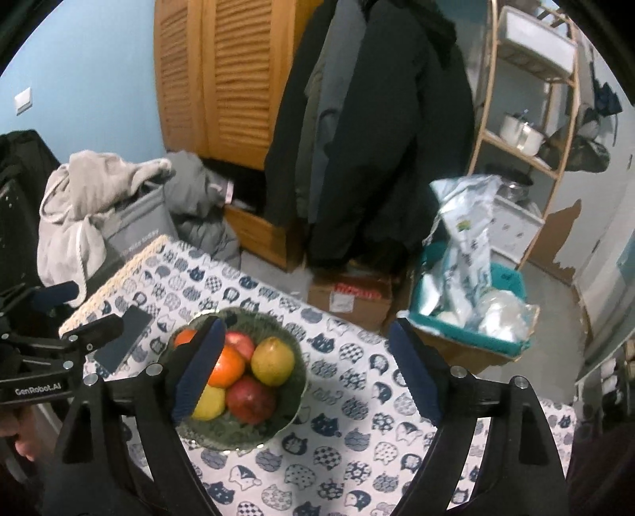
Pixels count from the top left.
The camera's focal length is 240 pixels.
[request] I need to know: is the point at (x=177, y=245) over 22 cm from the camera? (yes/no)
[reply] Yes.
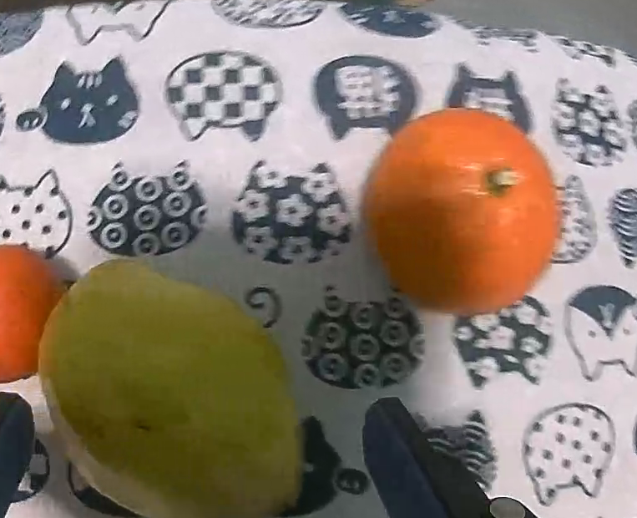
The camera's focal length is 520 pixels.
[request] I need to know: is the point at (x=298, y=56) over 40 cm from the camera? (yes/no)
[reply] No.
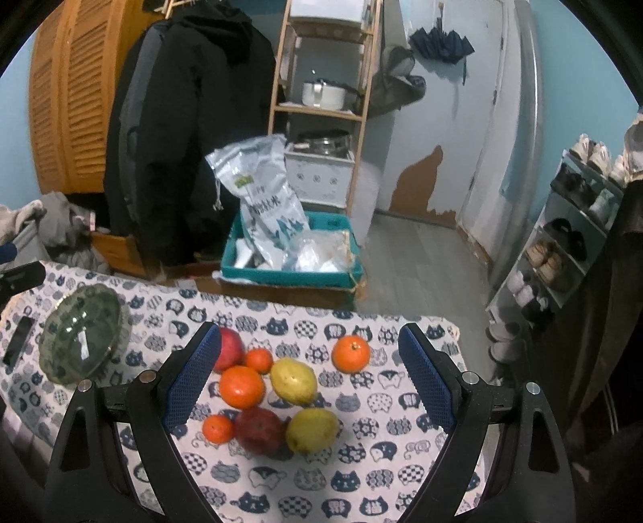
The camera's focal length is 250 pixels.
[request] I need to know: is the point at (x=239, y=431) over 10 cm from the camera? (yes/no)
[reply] Yes.
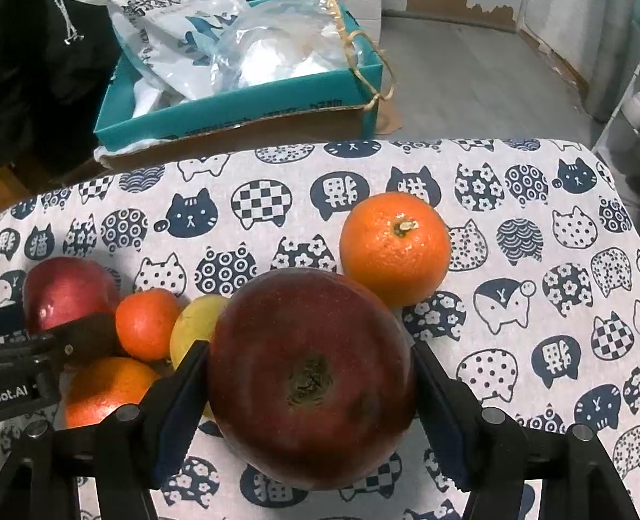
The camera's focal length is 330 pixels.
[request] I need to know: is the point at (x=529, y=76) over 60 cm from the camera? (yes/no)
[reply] Yes.
